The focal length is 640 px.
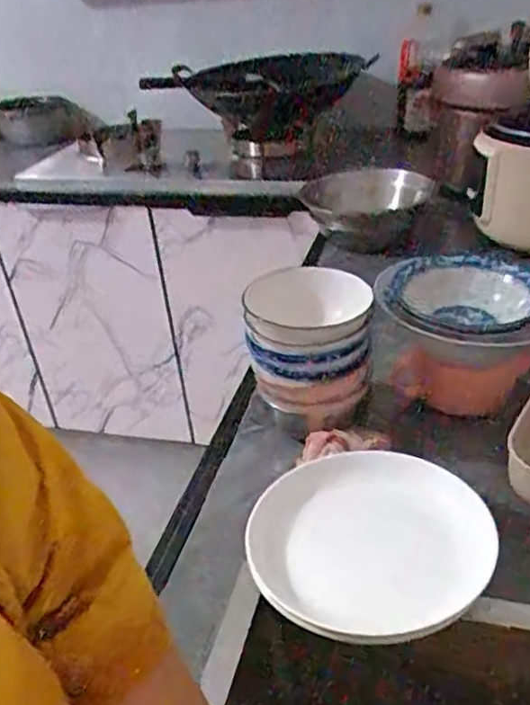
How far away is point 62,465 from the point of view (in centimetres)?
32.3

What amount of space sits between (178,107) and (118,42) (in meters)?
0.197

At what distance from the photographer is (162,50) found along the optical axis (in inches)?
55.28

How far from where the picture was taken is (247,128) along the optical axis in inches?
53.61

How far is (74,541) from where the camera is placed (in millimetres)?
318

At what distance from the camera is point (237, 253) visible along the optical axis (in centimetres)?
134.1

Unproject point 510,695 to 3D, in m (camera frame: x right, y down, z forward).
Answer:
(0.208, 0.291, 0.520)

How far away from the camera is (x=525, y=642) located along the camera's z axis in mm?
503

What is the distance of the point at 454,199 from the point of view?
3.579ft

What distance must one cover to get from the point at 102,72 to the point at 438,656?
4.683 feet

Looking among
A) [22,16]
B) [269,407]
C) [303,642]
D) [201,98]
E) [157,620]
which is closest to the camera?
[157,620]

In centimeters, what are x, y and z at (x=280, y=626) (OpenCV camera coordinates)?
(1.4, 26.1, 59.7)

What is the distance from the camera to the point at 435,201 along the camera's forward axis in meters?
1.120

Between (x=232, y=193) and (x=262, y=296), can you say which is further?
(x=232, y=193)

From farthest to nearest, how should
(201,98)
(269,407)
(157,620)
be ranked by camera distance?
(201,98), (269,407), (157,620)

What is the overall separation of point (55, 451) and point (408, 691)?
429 millimetres

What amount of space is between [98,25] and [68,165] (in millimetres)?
323

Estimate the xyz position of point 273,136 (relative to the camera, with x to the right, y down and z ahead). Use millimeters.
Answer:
(17, -437, 1323)

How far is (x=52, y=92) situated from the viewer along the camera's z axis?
1.583m

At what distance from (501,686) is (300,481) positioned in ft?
0.807

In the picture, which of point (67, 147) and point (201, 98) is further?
point (67, 147)

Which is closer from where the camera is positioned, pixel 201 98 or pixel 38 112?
pixel 201 98

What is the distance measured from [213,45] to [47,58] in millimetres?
494
